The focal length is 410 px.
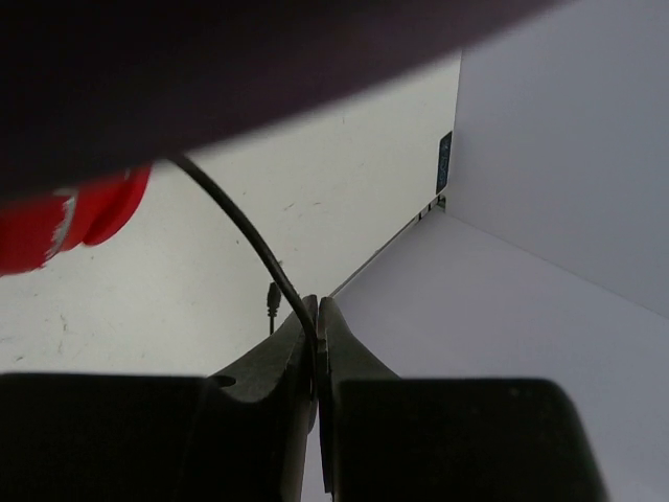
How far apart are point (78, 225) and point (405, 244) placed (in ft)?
2.011

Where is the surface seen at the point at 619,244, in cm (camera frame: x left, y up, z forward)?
(-39.2, 1.8, 55.8)

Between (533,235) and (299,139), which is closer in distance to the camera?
(299,139)

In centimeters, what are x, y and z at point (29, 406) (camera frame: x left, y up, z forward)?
(2.5, -1.2, 3.3)

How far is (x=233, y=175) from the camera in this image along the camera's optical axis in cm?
36.6

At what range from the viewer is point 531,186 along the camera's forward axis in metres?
0.603

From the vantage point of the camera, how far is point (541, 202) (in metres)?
0.606

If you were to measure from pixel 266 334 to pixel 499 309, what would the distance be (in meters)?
0.355

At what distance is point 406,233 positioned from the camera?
74.0 cm

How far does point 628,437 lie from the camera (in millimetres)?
491

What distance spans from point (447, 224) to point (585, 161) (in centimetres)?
26.1

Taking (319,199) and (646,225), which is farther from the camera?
(646,225)

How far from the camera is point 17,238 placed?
147 millimetres

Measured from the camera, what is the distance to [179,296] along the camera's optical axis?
0.384 m

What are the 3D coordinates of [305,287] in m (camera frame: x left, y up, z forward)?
(0.038, -0.039, 0.534)

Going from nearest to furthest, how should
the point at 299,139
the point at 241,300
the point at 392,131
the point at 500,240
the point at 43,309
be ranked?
the point at 43,309, the point at 299,139, the point at 241,300, the point at 392,131, the point at 500,240

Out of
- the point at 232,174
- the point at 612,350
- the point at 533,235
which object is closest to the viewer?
the point at 232,174

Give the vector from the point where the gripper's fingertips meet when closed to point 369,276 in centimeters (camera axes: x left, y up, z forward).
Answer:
(-6.4, -1.6, 54.0)

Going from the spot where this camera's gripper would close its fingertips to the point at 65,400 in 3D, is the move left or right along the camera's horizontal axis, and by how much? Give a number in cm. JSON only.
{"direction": "left", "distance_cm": 1.6}

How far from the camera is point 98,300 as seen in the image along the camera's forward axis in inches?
12.81

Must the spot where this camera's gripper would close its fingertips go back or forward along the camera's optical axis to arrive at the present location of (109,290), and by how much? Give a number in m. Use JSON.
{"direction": "forward", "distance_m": 0.178}

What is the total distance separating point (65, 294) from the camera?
302 millimetres

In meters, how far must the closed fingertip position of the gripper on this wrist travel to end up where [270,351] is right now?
0.060

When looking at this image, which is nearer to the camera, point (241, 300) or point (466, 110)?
point (241, 300)

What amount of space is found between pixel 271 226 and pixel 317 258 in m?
0.107

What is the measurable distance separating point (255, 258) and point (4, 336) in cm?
22.0

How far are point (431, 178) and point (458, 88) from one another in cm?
13.6
